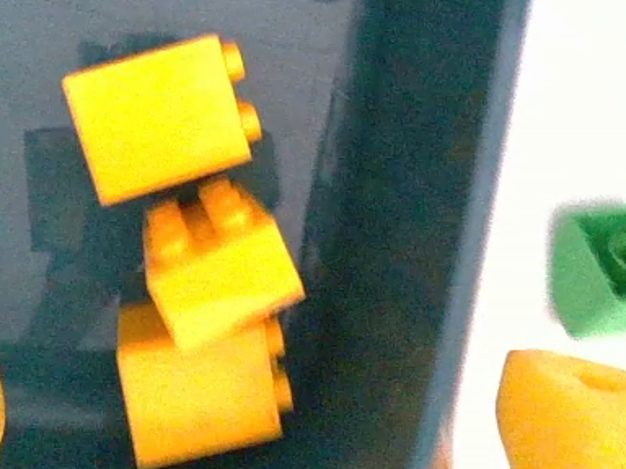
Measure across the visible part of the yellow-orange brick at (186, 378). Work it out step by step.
Physical size: about 4.0 cm
Edges: (124, 390), (276, 362)
Apparent size = sqrt((276 - 124)^2 + (390 - 362)^2) = 155 px
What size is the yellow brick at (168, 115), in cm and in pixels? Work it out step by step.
Physical size: about 3.8 cm
Edges: (80, 142), (235, 96)
Apparent size = sqrt((235 - 80)^2 + (142 - 96)^2) = 162 px
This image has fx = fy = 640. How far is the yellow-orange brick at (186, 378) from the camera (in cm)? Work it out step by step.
Depth = focal length * physical size / apparent size = 640 * 4.0 / 155 = 16.5 cm
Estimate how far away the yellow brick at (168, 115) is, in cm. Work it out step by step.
Depth = focal length * physical size / apparent size = 640 * 3.8 / 162 = 15.0 cm
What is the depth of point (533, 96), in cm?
20.1
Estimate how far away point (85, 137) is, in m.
0.150
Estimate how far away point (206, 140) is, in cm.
15.4
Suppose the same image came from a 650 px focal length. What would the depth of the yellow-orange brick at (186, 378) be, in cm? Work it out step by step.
Depth = focal length * physical size / apparent size = 650 * 4.0 / 155 = 16.8 cm
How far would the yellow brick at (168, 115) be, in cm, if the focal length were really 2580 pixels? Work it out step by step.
Depth = focal length * physical size / apparent size = 2580 * 3.8 / 162 = 60.5 cm
